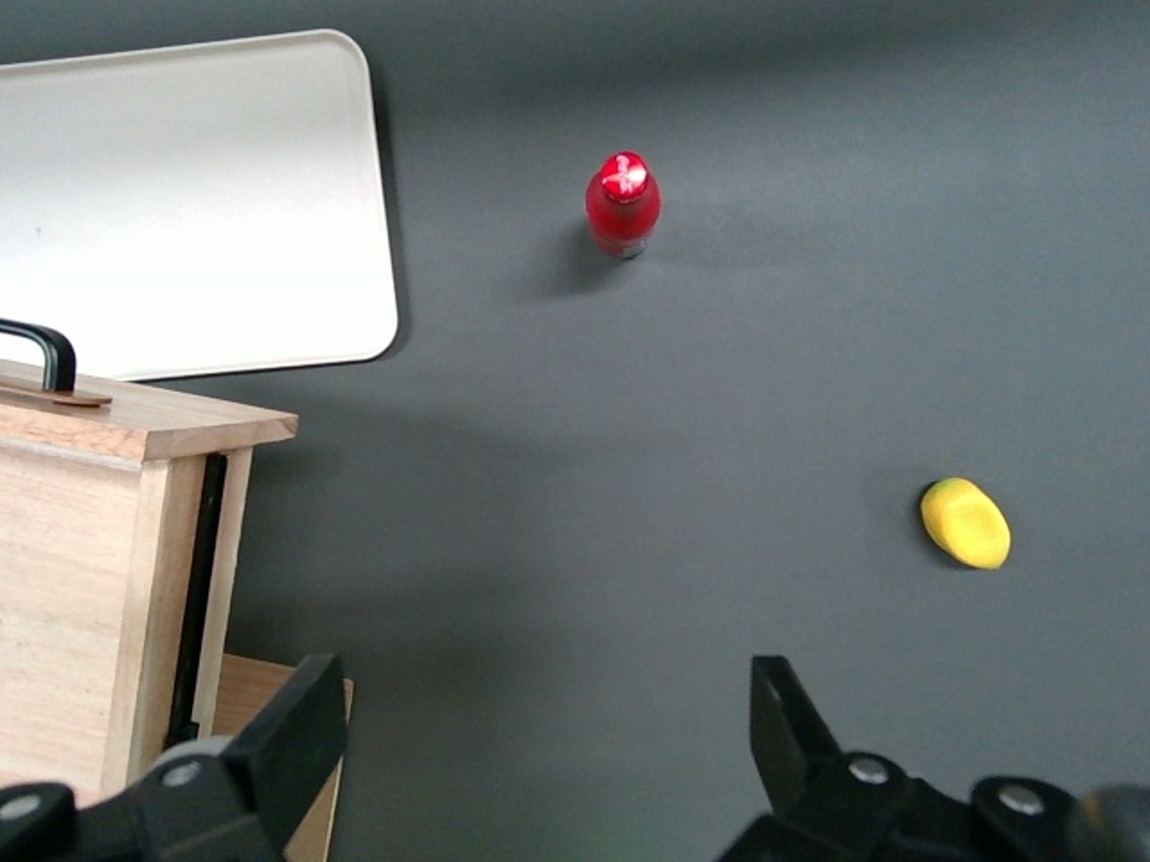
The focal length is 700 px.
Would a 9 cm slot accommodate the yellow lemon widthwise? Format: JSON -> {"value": true}
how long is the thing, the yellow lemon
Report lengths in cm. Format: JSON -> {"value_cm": 8.2}
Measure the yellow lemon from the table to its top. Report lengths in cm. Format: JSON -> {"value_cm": 3.7}
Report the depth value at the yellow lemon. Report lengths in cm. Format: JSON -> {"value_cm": 57.3}
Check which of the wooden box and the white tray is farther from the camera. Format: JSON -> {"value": "white tray"}
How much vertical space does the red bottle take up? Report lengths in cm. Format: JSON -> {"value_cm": 19.3}
